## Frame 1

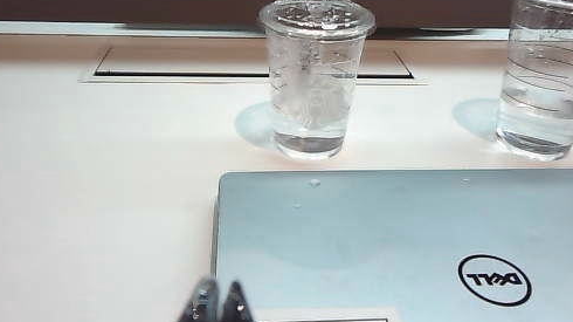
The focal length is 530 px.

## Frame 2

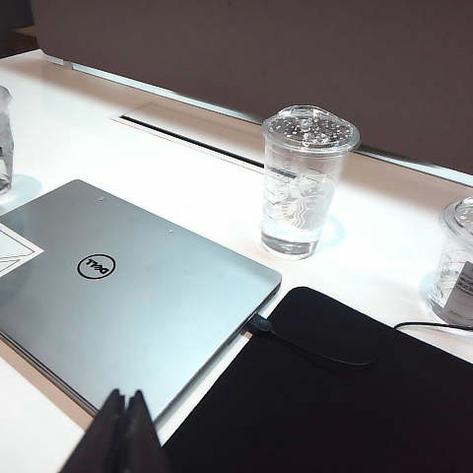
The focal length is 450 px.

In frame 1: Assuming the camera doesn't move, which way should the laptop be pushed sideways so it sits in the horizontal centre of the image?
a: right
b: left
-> b
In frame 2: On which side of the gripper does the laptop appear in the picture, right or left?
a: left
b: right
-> a
